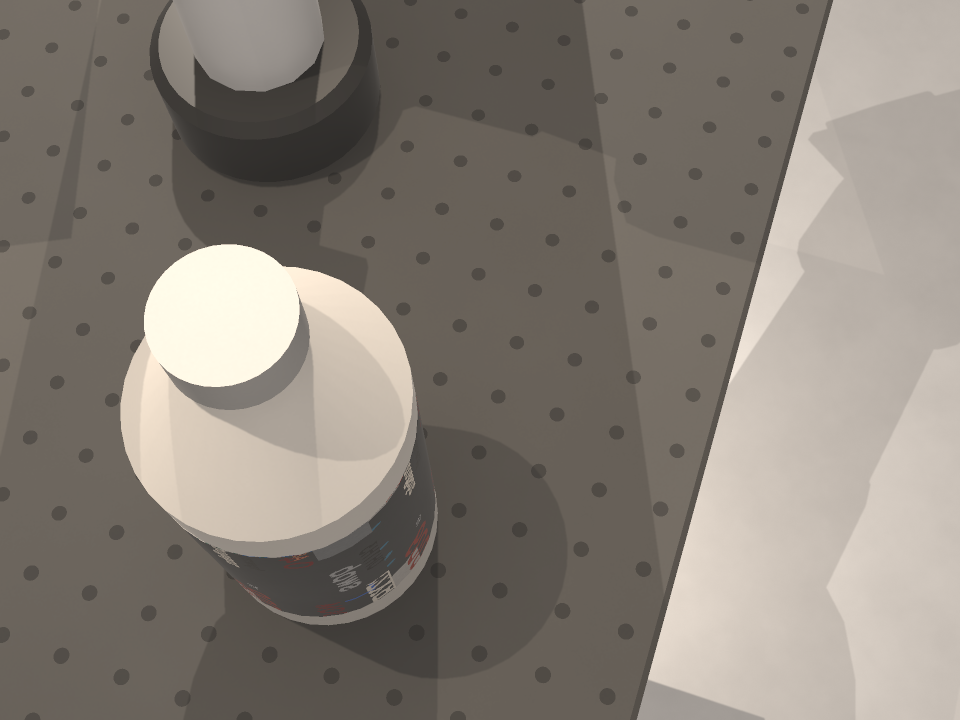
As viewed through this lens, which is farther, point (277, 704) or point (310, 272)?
point (277, 704)

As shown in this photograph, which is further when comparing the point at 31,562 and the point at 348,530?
the point at 31,562

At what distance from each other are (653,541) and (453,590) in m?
0.063

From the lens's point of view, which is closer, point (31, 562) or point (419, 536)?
point (419, 536)

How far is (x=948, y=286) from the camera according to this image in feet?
3.951

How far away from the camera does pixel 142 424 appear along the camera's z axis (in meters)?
0.264

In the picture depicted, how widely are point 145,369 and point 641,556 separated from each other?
17.1 cm

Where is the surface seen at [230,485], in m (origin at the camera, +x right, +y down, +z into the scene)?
(-0.053, 0.026, 0.256)

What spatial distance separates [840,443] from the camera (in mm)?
1146

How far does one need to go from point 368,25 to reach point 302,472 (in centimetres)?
20.3

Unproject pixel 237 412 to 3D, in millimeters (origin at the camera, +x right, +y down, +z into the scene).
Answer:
(-49, 11, 245)

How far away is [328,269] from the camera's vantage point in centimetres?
40.9

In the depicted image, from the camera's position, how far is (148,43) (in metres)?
0.445

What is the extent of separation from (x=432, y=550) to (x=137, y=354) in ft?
0.422

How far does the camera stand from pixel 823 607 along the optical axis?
1.090 meters

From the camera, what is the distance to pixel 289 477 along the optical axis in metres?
0.256

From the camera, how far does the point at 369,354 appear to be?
26.7cm
